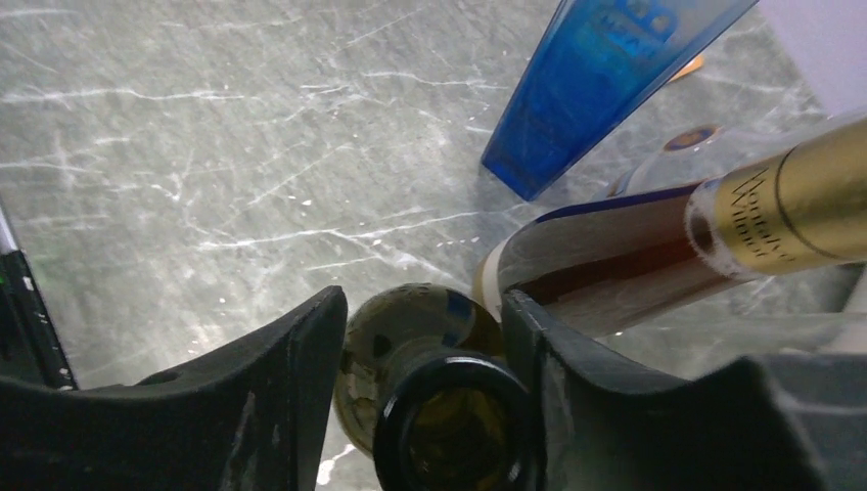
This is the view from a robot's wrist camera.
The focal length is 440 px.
To get rid of the wine bottle at column 619, row 258 with a single half-width crop, which side should I cut away, right or left?
a) right b) left
a) right
To tow the wine bottle at column 619, row 258 closer to the centre of the photo, which side of it should the rope be tied to, right or left?
a) left b) right
a) left
